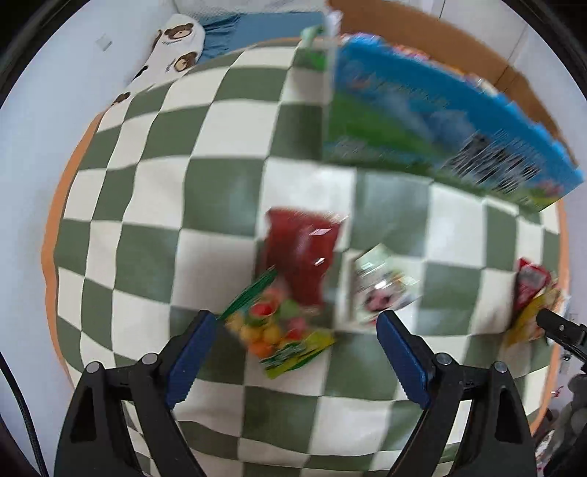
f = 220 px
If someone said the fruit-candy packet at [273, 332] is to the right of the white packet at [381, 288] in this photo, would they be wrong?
yes
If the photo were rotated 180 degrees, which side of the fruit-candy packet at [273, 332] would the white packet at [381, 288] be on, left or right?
left
